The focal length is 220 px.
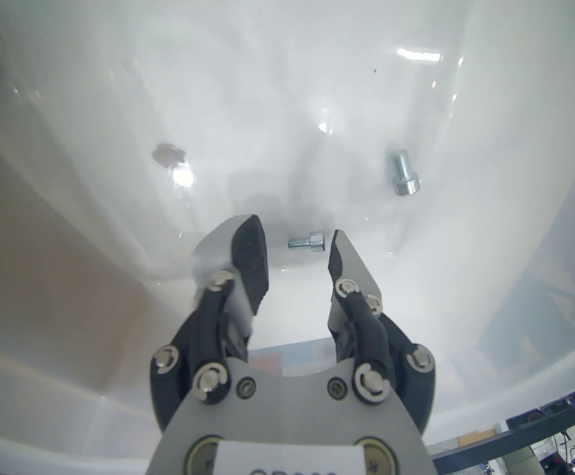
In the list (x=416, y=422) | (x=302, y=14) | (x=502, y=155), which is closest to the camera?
(x=416, y=422)

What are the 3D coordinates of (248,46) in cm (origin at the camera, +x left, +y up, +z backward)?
(1.6, 8.7, -9.2)

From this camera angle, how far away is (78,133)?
0.362 ft

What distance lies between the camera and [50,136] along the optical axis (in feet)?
0.359

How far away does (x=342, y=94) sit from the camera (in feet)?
0.344

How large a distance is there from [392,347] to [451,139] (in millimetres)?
119

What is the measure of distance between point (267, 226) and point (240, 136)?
0.196 ft

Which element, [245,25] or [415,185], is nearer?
[245,25]

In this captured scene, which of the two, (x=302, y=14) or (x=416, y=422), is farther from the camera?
(x=302, y=14)

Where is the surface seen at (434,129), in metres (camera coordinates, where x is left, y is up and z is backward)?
(-0.084, 0.061, -0.115)

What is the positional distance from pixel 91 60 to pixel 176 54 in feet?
0.137

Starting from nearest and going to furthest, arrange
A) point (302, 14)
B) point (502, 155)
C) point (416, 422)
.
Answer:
1. point (416, 422)
2. point (302, 14)
3. point (502, 155)

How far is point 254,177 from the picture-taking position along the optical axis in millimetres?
130

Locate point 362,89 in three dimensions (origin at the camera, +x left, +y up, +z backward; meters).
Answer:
(-0.039, 0.074, -0.104)

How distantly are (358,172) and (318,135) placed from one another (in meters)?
0.034

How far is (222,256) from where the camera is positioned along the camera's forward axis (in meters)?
0.102

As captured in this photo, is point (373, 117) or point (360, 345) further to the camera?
point (373, 117)

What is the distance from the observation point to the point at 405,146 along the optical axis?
12.1 centimetres

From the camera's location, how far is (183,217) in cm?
14.5

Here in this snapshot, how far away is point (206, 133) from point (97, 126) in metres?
0.059

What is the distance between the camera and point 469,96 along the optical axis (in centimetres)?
10.3

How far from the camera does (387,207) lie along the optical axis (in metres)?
0.144

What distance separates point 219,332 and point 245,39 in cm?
12.2
